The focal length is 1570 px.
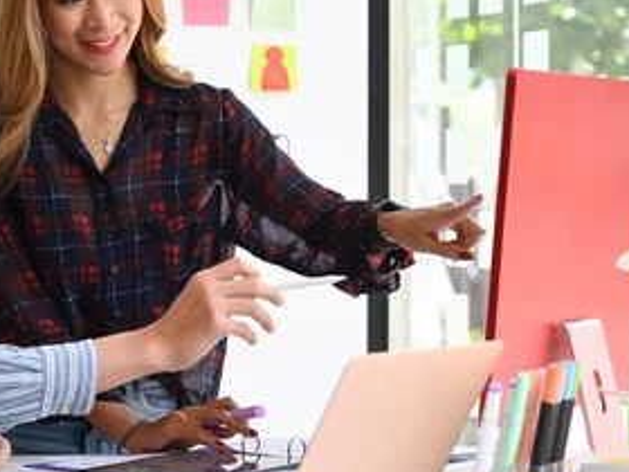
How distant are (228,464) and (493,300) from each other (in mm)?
375

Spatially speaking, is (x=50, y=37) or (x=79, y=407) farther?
(x=50, y=37)

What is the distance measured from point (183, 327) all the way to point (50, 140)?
0.78 m

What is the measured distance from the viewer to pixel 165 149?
2.28 metres

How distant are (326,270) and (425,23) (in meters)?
1.44

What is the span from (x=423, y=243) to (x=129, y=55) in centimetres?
58

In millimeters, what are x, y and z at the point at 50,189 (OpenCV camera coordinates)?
(-367, -64, 2172)

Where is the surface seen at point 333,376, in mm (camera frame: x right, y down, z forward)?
(42, 315, 3558)

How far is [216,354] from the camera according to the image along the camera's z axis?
2.24 meters

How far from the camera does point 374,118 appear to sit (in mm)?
3584

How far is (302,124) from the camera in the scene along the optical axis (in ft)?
11.5

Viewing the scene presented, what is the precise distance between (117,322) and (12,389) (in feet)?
2.25

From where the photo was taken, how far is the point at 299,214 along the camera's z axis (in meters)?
2.27

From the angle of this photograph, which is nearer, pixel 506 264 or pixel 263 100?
pixel 506 264

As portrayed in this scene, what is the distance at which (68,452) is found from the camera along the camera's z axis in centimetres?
199

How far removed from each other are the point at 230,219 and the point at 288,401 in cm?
120

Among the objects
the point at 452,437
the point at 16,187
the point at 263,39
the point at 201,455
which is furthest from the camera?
the point at 263,39

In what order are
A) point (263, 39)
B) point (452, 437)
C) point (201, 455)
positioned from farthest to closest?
point (263, 39)
point (201, 455)
point (452, 437)

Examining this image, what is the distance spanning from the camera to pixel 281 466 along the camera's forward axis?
68.4 inches

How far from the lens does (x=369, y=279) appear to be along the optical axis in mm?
2222

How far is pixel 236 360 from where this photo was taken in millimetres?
3472

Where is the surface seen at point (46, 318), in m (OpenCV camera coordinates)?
(-0.36, 0.11, 2.08)

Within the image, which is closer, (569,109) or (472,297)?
(569,109)
